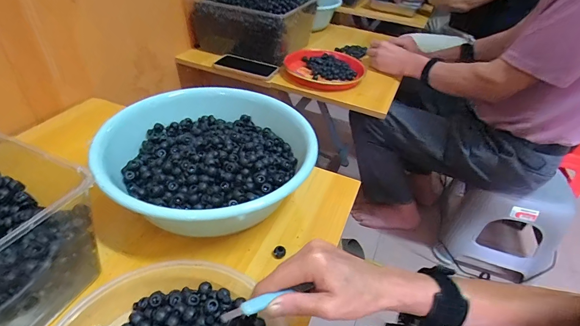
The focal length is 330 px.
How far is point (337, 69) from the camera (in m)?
0.867
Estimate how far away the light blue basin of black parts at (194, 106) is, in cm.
49.1
